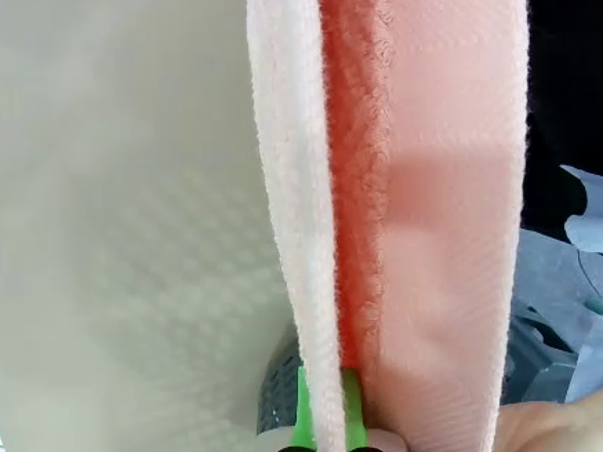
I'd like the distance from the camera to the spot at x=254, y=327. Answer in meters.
around 0.501 m
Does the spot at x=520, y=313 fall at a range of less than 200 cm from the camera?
yep
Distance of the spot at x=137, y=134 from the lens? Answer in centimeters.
around 43.7 cm
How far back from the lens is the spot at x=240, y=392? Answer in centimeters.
around 51.6 cm
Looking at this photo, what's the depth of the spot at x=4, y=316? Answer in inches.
around 17.9 in
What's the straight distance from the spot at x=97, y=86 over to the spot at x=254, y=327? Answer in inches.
around 11.1 in
